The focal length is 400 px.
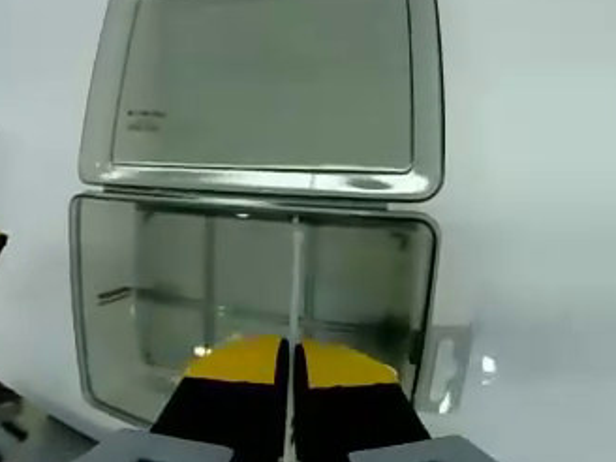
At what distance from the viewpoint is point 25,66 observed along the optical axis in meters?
0.228

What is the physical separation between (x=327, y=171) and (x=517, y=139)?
0.289 feet

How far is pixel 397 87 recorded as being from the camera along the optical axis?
14.1cm

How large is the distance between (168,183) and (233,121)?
0.128ft

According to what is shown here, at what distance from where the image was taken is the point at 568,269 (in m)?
0.156

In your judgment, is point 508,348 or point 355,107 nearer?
point 355,107

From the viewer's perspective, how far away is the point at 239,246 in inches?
7.59

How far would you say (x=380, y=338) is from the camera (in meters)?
0.180

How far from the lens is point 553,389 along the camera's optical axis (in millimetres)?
163

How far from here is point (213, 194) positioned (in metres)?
0.153

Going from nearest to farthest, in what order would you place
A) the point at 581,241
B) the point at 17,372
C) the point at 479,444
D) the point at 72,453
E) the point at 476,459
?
the point at 476,459 < the point at 581,241 < the point at 479,444 < the point at 72,453 < the point at 17,372

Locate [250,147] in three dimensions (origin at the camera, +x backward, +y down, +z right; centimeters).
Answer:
(-15.8, -3.4, -2.3)

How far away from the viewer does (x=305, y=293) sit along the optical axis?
18.7cm

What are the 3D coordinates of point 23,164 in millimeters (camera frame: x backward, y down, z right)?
(-234, -40, -208)

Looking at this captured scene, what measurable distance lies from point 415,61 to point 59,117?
225mm

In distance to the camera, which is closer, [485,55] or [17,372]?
[485,55]

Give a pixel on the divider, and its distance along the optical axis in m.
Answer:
(293, 286), 0.184 m

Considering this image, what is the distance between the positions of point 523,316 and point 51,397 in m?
0.330
